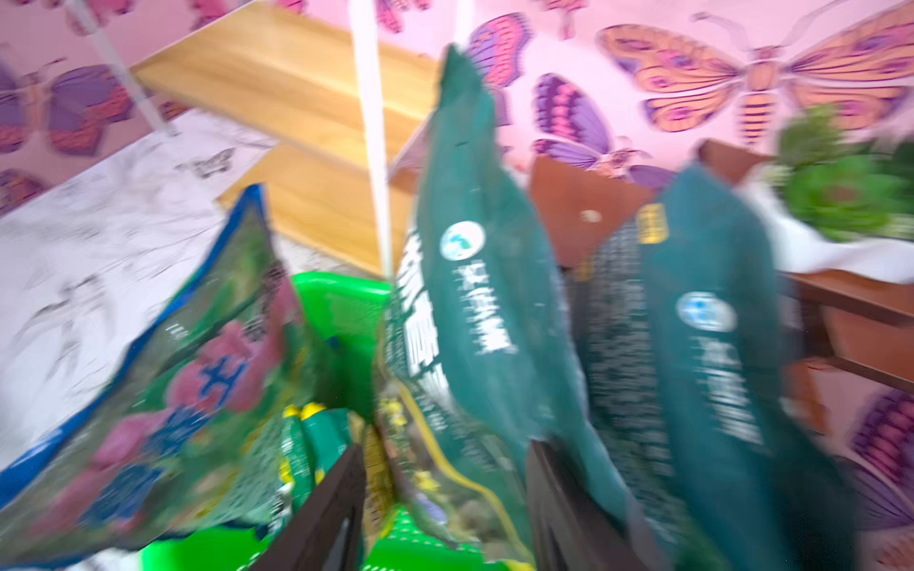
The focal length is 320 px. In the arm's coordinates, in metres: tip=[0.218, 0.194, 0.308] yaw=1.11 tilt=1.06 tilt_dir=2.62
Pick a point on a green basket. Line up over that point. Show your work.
Green basket: pixel (344, 302)
Where the gripper would land: (433, 483)
Gap right in the picture ≈ -0.101 m
Gap up in the picture ≈ 0.178 m
Picture right, in the arm's axes = (cos(yaw), sin(yaw)) = (cos(1.11), sin(1.11)) = (0.445, 0.896)
Picture up, in the arm's axes = (-sin(yaw), cos(yaw)) = (-0.896, 0.445)
Move = gap right × picture right + gap up × picture up = -0.101 × (0.445, 0.896) + 0.178 × (-0.896, 0.445) = (-0.204, -0.011) m
New position = tip + move = (0.218, 0.194) + (-0.204, -0.011) = (0.014, 0.183) m
Length of the move = √((-0.204)² + (-0.011)²) = 0.204 m
Lined up already (within 0.02 m)? 0.204 ≥ 0.02, so no
